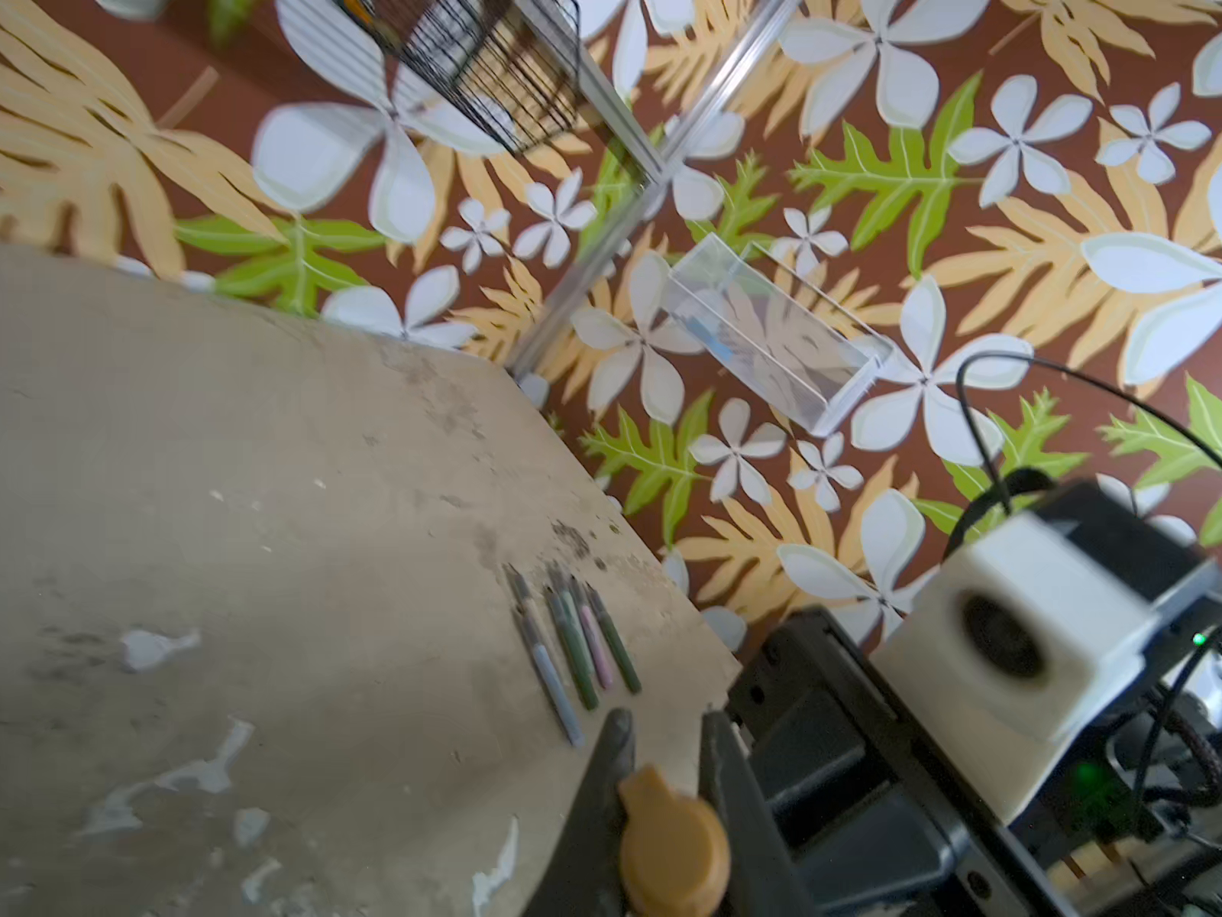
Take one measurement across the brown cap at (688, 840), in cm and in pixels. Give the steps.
Physical size ≈ 1.3 cm
Edges: (622, 842), (726, 839)
Size in pixels = √((726 − 622)² + (842 − 839)²) = 104 px
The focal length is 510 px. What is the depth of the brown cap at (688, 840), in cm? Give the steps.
Depth = focal length × physical size ÷ size in pixels = 510 × 1.3 ÷ 104 = 6.4 cm
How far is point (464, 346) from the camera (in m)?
0.81
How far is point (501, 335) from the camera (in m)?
0.86
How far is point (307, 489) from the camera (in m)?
0.40
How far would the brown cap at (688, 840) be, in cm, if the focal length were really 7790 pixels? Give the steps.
Depth = focal length × physical size ÷ size in pixels = 7790 × 1.3 ÷ 104 = 97.4 cm
